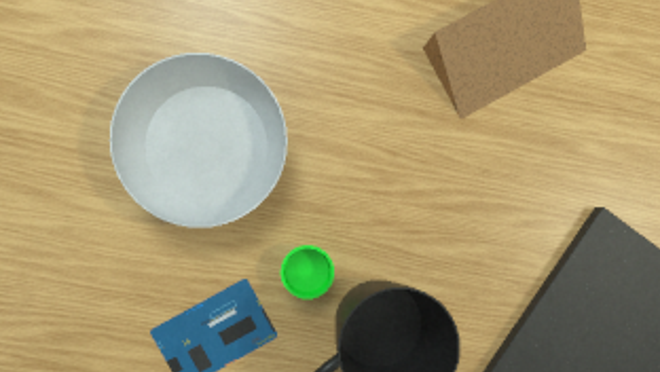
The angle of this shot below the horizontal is 84 deg.
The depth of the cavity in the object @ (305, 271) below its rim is 0.016 m.
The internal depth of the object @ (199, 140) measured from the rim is 0.029 m.
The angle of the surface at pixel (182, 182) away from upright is 90 deg.
